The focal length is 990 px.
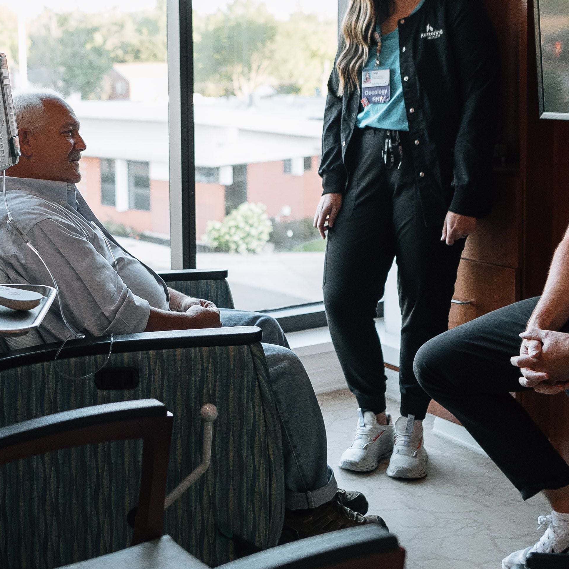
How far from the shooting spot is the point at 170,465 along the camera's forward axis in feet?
7.06

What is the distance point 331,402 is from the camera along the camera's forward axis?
12.3ft

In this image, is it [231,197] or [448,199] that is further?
[231,197]

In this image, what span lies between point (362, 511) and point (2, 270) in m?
1.13

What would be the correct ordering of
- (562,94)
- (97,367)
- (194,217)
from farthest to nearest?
(194,217)
(562,94)
(97,367)

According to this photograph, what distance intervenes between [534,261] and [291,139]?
139cm

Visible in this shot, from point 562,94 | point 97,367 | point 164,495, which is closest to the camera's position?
point 164,495

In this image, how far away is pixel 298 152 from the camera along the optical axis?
401 cm

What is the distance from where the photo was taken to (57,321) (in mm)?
2181

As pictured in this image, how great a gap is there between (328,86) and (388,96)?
0.25 meters

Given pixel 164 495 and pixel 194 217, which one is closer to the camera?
pixel 164 495

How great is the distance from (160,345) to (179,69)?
1.78 meters

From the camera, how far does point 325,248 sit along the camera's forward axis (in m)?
3.59

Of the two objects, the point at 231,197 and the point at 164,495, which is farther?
the point at 231,197

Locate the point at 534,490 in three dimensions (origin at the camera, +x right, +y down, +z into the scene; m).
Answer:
(0.58, 0.48, 2.30)

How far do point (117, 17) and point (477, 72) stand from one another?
4.42ft

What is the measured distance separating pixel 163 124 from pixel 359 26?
0.96 metres

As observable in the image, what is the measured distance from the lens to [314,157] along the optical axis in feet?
13.3

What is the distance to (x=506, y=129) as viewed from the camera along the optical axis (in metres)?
2.99

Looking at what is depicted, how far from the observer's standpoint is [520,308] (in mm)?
2390

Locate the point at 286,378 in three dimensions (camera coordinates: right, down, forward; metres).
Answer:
(0.01, 0.22, 2.35)

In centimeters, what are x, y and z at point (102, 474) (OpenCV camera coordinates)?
(-37, 39, 208)

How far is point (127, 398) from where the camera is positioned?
6.76 feet
